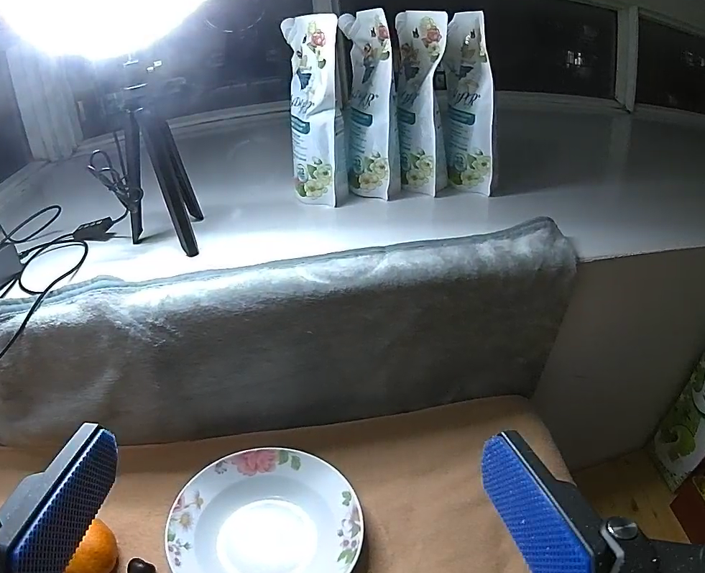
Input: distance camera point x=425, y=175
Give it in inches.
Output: I'd estimate 20.5 in.
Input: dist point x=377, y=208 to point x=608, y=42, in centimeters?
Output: Straight line: 110.8 cm.
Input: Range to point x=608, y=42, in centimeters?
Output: 101.2 cm.
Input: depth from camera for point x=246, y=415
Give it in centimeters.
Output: About 43.5 cm.
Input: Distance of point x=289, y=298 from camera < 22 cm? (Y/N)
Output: N
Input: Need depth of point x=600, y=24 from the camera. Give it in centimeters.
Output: It's 98.0 cm away.
